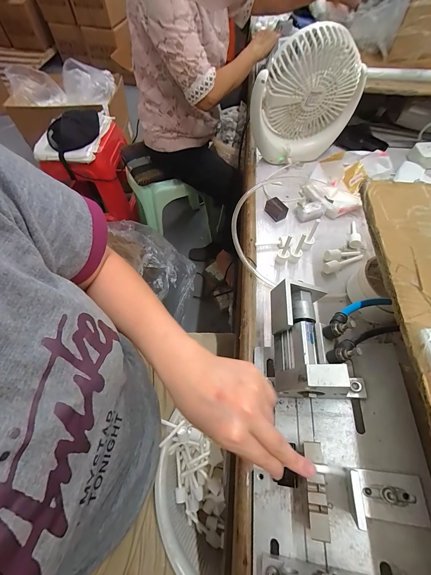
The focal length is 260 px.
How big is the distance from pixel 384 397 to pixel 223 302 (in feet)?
2.937

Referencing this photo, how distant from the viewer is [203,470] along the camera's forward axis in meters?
0.455

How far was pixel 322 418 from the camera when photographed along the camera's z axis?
28.1 centimetres

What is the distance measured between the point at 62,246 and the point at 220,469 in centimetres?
48.4

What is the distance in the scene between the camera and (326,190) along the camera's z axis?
47.2cm

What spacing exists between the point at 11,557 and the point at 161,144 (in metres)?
0.934

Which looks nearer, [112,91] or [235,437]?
[235,437]

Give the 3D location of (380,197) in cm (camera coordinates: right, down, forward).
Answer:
(20.0, -10.9, 31.3)

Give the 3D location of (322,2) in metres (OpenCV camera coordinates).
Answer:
(0.290, -0.775, 0.703)

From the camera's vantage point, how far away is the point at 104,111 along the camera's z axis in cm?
118.5

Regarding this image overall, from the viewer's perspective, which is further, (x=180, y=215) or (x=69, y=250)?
(x=180, y=215)

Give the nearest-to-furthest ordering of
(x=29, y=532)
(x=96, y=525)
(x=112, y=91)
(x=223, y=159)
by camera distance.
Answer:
(x=29, y=532), (x=96, y=525), (x=223, y=159), (x=112, y=91)

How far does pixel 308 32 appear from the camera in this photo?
40.5 cm

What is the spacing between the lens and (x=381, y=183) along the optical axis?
0.328 m

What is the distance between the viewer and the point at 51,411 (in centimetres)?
18.0

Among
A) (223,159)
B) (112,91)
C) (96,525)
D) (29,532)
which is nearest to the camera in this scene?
(29,532)

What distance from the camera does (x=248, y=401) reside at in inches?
8.27

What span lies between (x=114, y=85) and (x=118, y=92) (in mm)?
65

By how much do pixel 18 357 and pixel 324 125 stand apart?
0.651 metres

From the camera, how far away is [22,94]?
1.215 m

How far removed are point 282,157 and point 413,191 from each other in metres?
0.301

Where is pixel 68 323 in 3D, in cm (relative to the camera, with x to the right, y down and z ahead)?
(-11.7, 2.9, 20.5)

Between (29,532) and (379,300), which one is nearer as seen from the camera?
(29,532)
